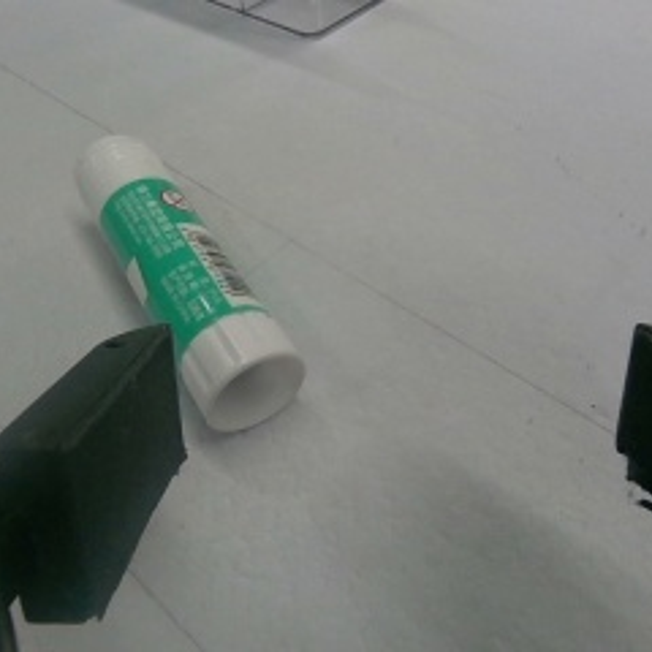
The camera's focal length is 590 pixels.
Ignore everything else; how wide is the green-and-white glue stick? 23 mm
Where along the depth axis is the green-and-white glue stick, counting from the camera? 135 mm
